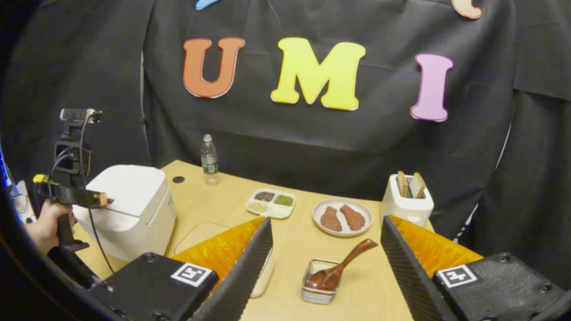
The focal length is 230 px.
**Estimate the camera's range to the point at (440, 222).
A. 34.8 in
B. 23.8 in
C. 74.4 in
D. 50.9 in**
A

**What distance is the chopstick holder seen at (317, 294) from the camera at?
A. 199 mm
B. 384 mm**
B

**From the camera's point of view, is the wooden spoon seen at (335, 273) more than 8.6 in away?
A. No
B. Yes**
B

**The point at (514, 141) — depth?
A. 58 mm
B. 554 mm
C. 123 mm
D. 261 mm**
B

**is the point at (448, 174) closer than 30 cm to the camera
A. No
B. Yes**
A

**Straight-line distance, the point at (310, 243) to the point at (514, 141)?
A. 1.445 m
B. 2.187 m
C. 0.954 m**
C

